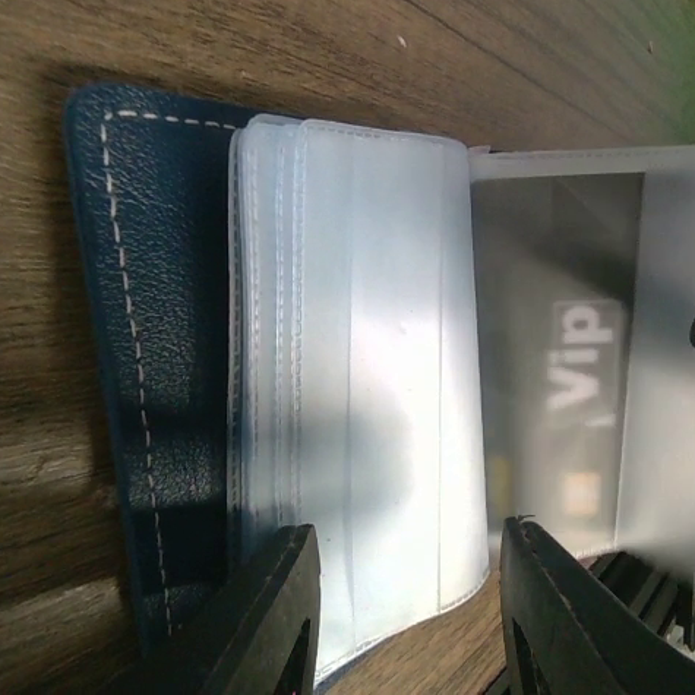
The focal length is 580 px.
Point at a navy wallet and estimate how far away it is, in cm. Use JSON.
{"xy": [145, 149], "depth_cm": 7.2}
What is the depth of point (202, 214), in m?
0.08
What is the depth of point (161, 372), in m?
0.08
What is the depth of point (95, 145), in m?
0.07
